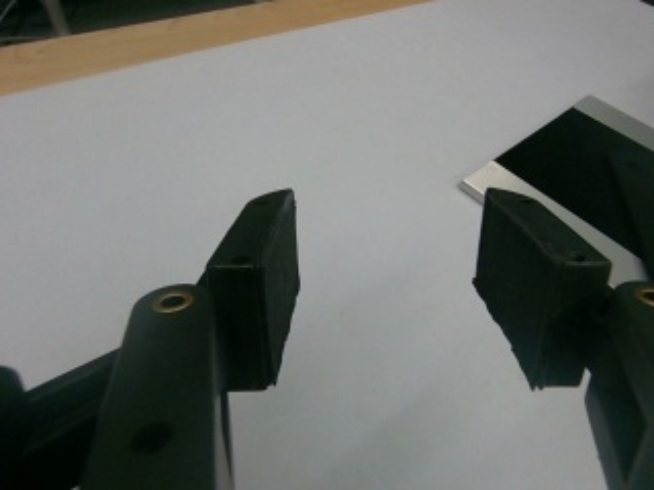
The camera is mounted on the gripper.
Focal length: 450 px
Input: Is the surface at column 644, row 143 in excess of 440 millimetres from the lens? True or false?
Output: False.
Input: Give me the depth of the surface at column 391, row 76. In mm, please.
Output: Approximately 318 millimetres.
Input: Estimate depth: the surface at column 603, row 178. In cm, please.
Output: Approximately 25.4 centimetres.
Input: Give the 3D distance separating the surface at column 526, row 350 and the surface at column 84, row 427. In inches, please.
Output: Approximately 3.1 inches.
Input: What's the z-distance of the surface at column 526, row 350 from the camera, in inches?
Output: Approximately 3.4 inches.
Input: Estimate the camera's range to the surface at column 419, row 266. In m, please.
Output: Approximately 0.205 metres.
